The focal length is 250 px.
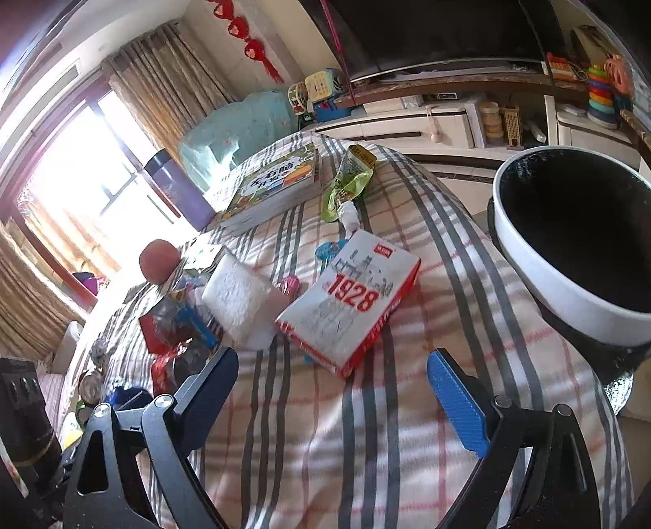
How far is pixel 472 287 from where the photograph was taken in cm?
13.8

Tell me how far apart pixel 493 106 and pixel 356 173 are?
3.167 ft

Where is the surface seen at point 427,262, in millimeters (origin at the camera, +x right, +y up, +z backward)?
(71, 12, -174)

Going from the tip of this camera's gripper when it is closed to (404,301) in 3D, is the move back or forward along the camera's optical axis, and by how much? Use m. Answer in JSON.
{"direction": "forward", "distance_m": 0.033}

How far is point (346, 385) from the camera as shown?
0.467 ft

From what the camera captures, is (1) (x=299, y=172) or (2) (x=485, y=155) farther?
(2) (x=485, y=155)

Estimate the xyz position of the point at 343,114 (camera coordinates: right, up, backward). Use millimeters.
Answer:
(77, 969, -1244)

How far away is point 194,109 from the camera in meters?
1.760

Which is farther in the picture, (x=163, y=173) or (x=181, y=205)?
(x=181, y=205)

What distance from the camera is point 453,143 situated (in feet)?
3.024

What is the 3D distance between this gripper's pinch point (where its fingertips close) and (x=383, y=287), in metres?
0.045

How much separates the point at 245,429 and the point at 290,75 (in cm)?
205.2

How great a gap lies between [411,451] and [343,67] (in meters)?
1.522

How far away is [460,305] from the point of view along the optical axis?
5.44 inches

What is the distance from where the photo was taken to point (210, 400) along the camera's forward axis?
82mm

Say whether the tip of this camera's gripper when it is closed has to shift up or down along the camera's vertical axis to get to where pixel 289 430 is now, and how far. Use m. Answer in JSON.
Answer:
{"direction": "down", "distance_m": 0.062}

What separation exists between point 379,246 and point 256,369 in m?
0.132

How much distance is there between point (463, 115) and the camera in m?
0.776

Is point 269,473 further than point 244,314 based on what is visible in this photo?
No

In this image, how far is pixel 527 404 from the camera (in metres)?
0.083

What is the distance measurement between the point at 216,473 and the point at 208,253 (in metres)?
0.256

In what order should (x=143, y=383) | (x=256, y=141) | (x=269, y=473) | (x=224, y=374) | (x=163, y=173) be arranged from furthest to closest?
1. (x=256, y=141)
2. (x=163, y=173)
3. (x=143, y=383)
4. (x=269, y=473)
5. (x=224, y=374)

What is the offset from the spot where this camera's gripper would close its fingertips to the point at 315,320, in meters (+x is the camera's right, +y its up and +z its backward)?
(-0.010, 0.014, -0.007)

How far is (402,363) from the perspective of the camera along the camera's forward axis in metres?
0.136

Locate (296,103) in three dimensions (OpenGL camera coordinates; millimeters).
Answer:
(-237, 1199, -1402)

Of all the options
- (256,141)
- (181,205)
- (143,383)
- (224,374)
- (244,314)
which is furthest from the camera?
(256,141)

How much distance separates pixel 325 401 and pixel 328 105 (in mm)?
1593
